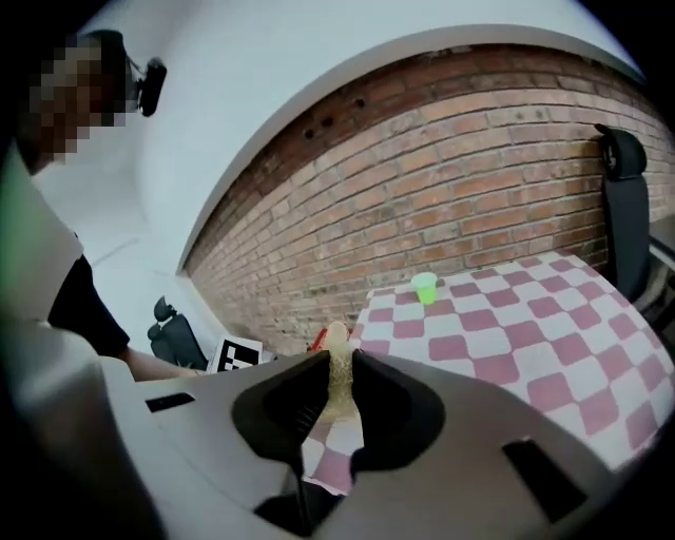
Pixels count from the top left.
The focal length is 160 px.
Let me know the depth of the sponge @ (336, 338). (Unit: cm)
11.6 cm
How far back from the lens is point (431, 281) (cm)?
42.2 cm
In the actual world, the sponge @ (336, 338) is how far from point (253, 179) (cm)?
80.8 cm
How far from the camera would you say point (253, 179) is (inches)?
24.6 in
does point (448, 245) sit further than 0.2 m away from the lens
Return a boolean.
true
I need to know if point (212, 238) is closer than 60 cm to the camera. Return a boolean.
false
